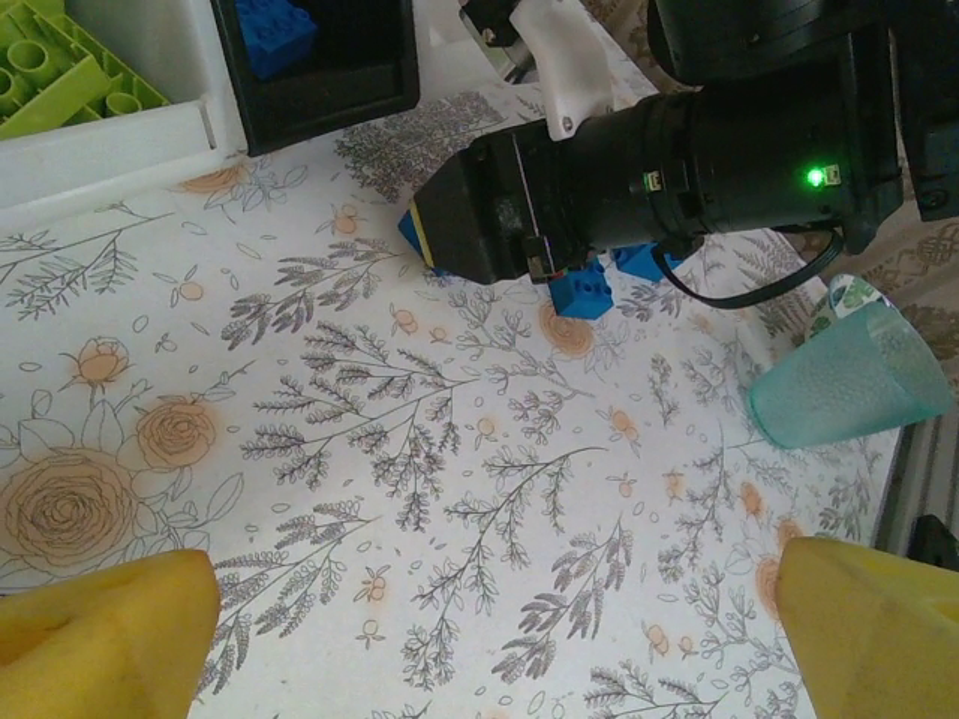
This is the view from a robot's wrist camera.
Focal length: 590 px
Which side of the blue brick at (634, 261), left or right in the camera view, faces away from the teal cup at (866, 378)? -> left
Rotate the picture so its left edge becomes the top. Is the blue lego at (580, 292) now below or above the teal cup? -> above
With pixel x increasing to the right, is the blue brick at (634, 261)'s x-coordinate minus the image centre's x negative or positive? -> positive
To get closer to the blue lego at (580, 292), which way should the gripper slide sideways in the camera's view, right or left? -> right
